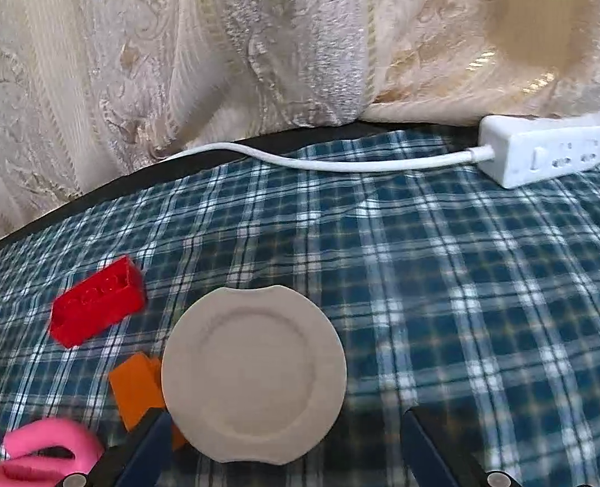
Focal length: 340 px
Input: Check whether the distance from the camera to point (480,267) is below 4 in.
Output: No
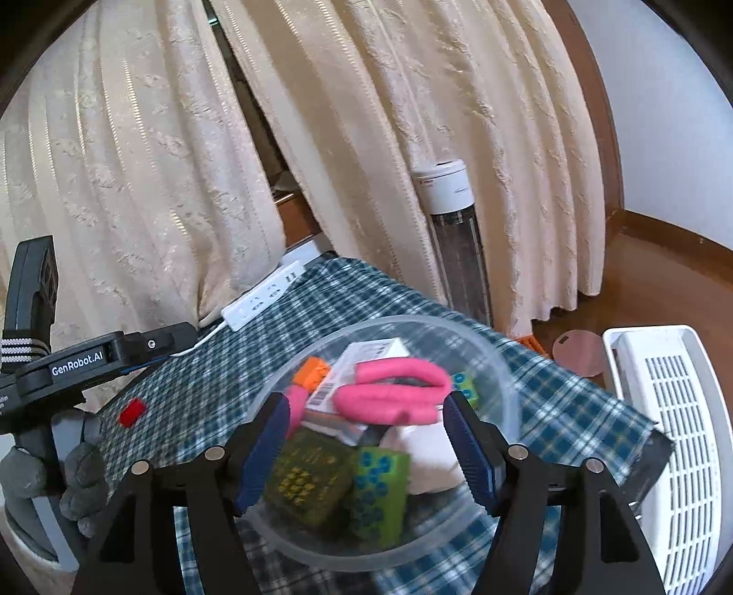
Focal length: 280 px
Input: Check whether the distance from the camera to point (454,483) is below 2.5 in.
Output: No
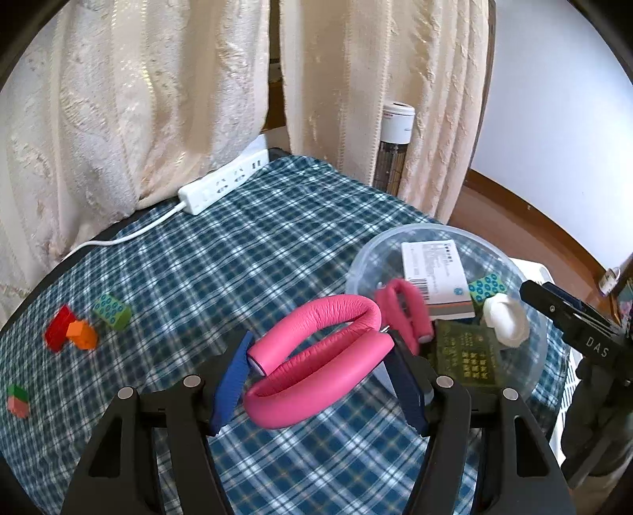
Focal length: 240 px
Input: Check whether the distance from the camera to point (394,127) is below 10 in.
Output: No
